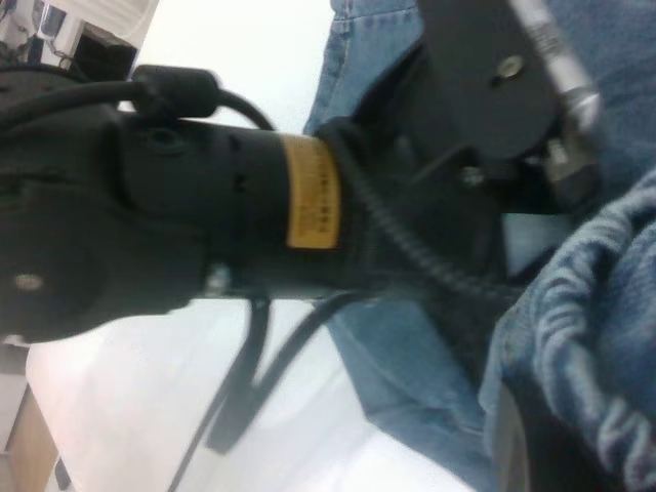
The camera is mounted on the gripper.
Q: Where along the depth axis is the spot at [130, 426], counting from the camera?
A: roughly 61.1 cm
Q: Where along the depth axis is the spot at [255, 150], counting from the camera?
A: roughly 22.5 cm
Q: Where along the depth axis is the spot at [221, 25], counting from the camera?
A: roughly 67.5 cm
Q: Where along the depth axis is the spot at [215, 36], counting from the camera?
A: roughly 68.0 cm
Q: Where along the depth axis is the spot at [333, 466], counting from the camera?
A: roughly 40.7 cm
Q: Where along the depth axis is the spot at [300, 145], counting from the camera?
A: roughly 23.6 cm
